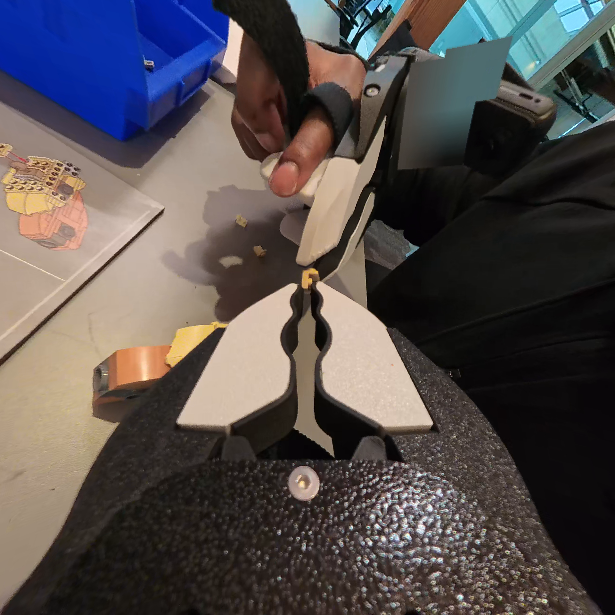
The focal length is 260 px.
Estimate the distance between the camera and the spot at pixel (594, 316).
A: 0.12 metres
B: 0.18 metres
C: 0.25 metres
B
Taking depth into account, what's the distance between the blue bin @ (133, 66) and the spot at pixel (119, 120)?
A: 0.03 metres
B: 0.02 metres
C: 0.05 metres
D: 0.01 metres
C
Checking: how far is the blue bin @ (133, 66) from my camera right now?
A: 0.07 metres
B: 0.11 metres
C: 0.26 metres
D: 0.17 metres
D
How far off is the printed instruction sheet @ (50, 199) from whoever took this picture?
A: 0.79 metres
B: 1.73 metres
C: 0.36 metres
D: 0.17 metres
D
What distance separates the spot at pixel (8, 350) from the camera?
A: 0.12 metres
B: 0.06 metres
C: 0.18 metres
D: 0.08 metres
A
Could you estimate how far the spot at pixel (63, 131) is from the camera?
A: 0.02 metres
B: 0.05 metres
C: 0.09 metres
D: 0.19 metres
D
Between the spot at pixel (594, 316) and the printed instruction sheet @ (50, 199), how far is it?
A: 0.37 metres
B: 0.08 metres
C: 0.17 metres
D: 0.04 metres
A
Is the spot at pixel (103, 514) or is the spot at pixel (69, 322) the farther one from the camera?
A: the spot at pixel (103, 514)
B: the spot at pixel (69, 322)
B
